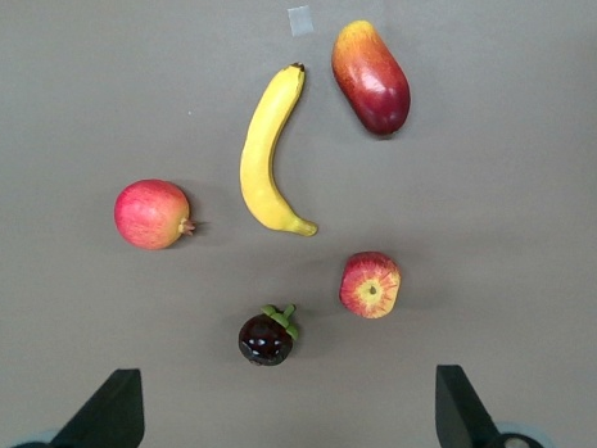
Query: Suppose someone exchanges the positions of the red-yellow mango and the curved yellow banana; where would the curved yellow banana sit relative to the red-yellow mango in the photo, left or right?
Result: Right.
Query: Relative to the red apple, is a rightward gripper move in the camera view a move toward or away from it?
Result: Toward.
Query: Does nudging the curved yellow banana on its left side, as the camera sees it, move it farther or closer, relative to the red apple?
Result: Closer.
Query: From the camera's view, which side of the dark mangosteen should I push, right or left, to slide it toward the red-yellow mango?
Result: Left.
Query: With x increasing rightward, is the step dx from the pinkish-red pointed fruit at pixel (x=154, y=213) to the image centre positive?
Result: Yes.
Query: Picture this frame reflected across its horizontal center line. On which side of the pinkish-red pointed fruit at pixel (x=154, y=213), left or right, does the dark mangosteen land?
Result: Right.
